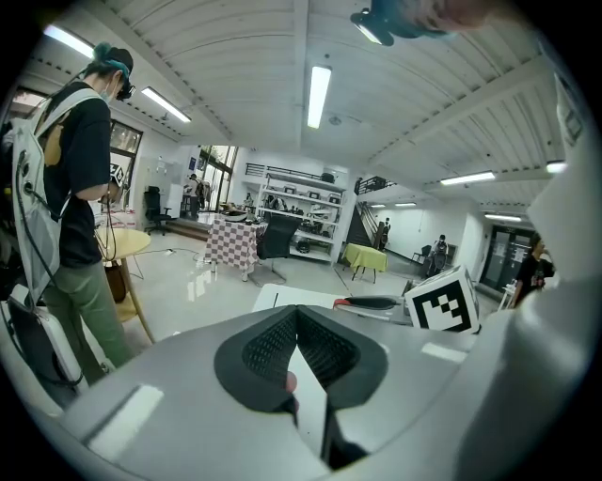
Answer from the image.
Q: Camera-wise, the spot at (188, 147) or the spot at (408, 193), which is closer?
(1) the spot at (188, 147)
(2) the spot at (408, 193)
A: (1)
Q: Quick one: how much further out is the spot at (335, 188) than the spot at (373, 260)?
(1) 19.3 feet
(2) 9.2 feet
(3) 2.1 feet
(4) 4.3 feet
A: (3)
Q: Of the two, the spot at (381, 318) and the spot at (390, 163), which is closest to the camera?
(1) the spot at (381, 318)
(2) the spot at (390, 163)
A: (1)
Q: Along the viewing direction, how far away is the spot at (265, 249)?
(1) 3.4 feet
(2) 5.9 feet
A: (2)
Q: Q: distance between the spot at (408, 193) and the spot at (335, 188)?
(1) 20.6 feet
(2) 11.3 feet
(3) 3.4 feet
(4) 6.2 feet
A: (2)
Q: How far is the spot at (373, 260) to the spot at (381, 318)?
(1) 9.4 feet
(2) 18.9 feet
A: (1)
